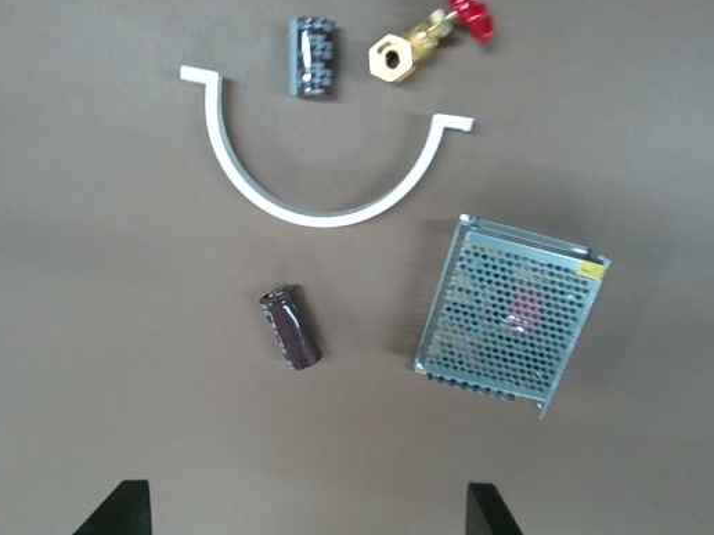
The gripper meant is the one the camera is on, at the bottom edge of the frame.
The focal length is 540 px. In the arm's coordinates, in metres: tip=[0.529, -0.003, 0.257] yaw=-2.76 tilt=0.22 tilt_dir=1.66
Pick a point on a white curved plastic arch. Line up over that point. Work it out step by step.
White curved plastic arch: pixel (443, 122)
Going straight down, the gripper lands at: (349, 288)
Error right in the image ≈ 0.066 m
Error up in the image ≈ 0.121 m
Image right, in the arm's axes = (cos(yaw), sin(yaw)) = (cos(-2.76), sin(-2.76)) = (-0.928, -0.372)
Image up, in the arm's axes = (-sin(yaw), cos(yaw)) = (0.372, -0.928)
Move = error right × image right + error up × image up = 0.066 × (-0.928, -0.372) + 0.121 × (0.372, -0.928) = (-0.016, -0.137) m
New position = tip + move = (0.529, -0.003) + (-0.016, -0.137) = (0.513, -0.140) m
Distance to move = √((-0.016)² + (-0.137)²) = 0.138 m
Lined up before moving (within 0.02 m)? 0.138 ≥ 0.02, so no
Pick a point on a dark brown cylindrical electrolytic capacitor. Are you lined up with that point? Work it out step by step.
Dark brown cylindrical electrolytic capacitor: pixel (302, 351)
Going straight down, the gripper lands at: (349, 288)
Error right in the image ≈ -0.036 m
Error up in the image ≈ -0.045 m
Image right, in the arm's axes = (cos(yaw), sin(yaw)) = (cos(-2.76), sin(-2.76)) = (-0.928, -0.372)
Image up, in the arm's axes = (-sin(yaw), cos(yaw)) = (0.372, -0.928)
Move = error right × image right + error up × image up = -0.036 × (-0.928, -0.372) + (-0.045) × (0.372, -0.928) = (0.017, 0.055) m
New position = tip + move = (0.529, -0.003) + (0.017, 0.055) = (0.546, 0.052) m
Distance to move = √(0.017² + 0.055²) = 0.058 m
Lined up (within 0.02 m)? 0.058 ≥ 0.02, so no
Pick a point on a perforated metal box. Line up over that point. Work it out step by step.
Perforated metal box: pixel (518, 289)
Going straight down, the gripper lands at: (349, 288)
Error right in the image ≈ 0.120 m
Error up in the image ≈ 0.008 m
Image right, in the arm's axes = (cos(yaw), sin(yaw)) = (cos(-2.76), sin(-2.76)) = (-0.928, -0.372)
Image up, in the arm's axes = (-sin(yaw), cos(yaw)) = (0.372, -0.928)
Move = error right × image right + error up × image up = 0.120 × (-0.928, -0.372) + 0.008 × (0.372, -0.928) = (-0.108, -0.052) m
New position = tip + move = (0.529, -0.003) + (-0.108, -0.052) = (0.421, -0.055) m
Distance to move = √((-0.108)² + (-0.052)²) = 0.120 m
Lined up before moving (within 0.02 m)? 0.120 ≥ 0.02, so no
